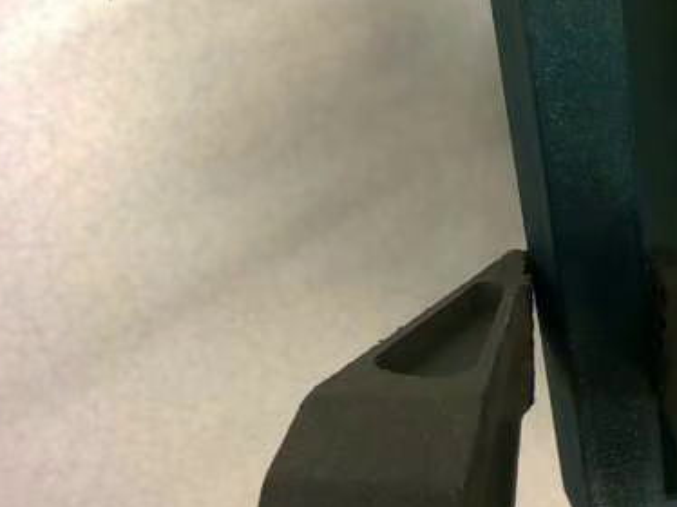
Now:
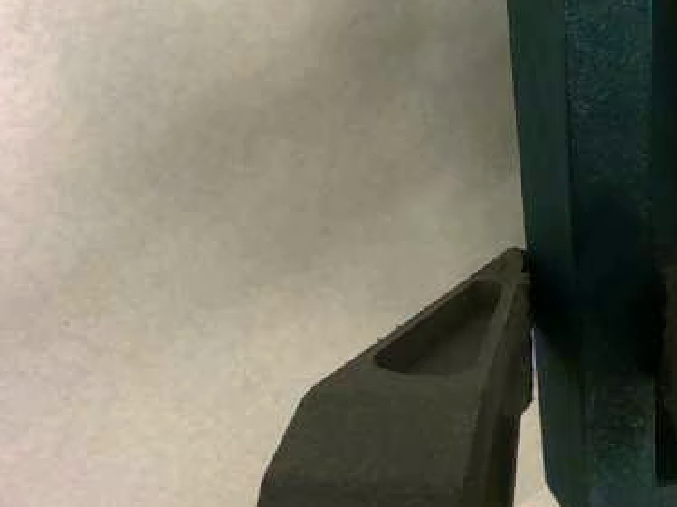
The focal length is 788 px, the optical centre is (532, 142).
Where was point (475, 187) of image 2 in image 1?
hidden
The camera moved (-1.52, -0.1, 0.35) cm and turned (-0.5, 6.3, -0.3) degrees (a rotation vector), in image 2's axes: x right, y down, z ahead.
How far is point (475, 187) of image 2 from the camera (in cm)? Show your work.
In image 1: hidden, so can't triangulate
Estimated depth ≈ 21.5 cm
